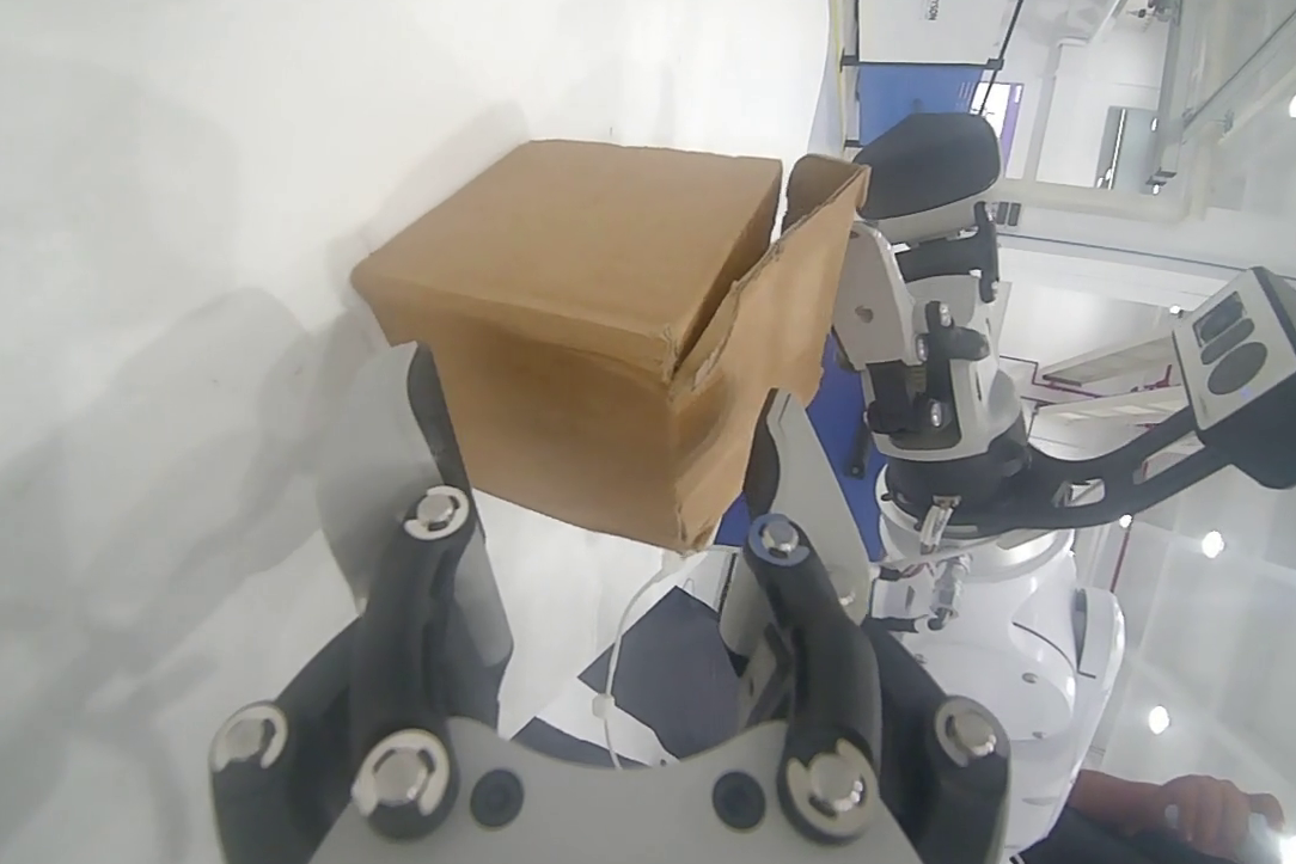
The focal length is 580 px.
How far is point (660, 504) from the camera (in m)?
0.13
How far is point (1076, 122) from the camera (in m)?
5.31
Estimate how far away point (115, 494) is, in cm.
9.6
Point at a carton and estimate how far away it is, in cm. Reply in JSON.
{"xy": [588, 296], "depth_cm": 11.4}
